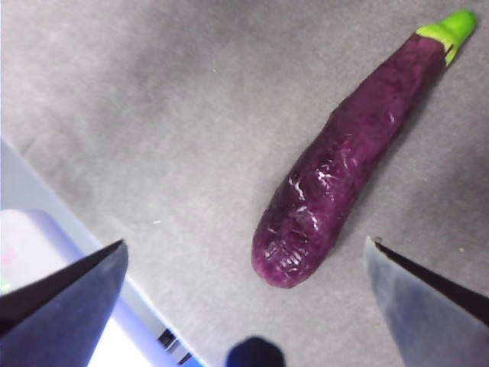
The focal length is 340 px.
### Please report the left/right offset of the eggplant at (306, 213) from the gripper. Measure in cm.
Probably 2.6 cm right.

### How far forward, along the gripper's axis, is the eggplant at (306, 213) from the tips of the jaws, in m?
About 0.029 m along the axis.

